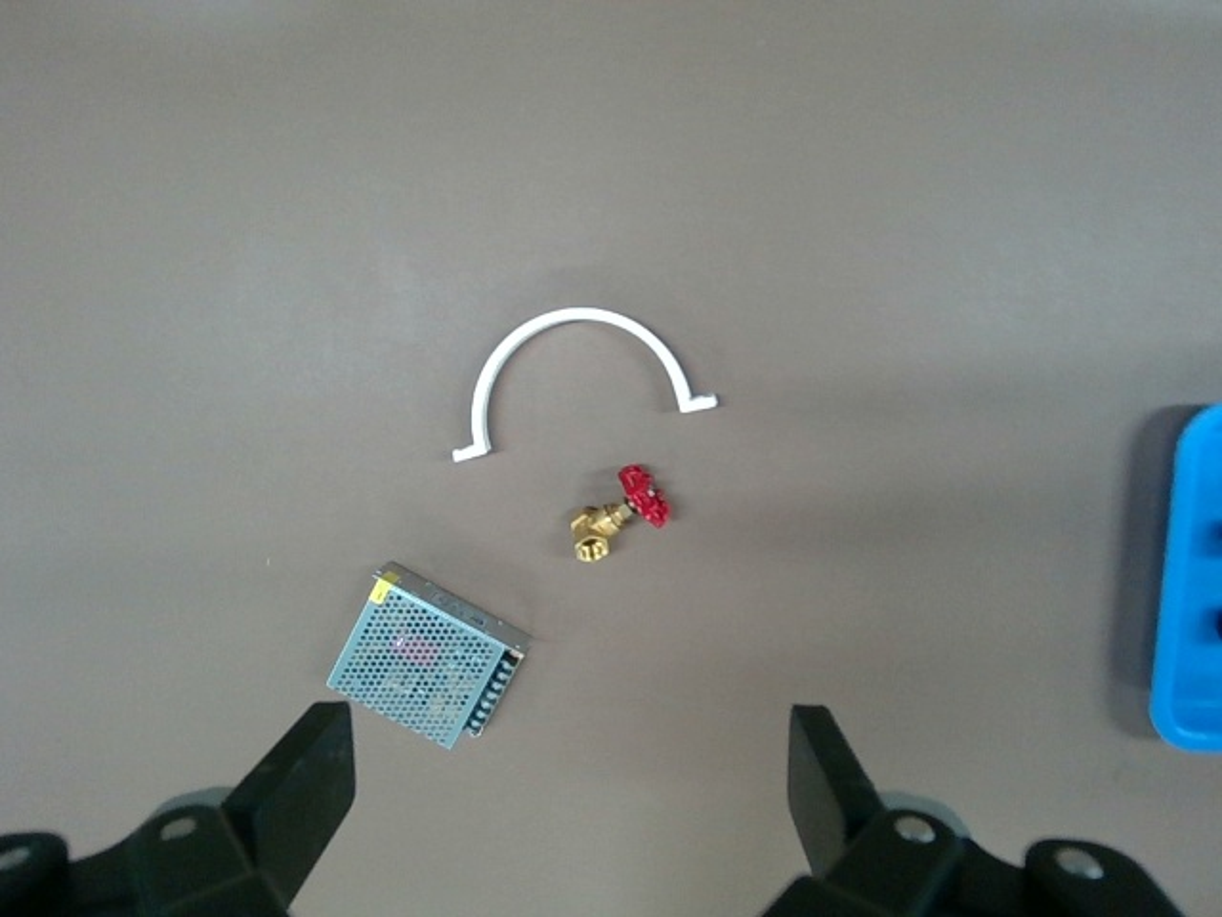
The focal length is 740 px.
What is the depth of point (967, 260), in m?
0.539
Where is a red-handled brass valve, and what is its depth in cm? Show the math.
Position in the image: (596, 524)
Edge pixels: (573, 533), (658, 489)
Size in pixels = sqrt((658 - 573)^2 + (533 - 489)^2) = 96 px
Real size ≈ 7.2 cm
Distance = focal length * real size / size in pixels = 740 * 7.2 / 96 = 55.5 cm
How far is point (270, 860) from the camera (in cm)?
11.8
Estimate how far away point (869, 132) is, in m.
0.529
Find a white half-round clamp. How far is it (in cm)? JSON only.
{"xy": [690, 402], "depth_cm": 53.9}
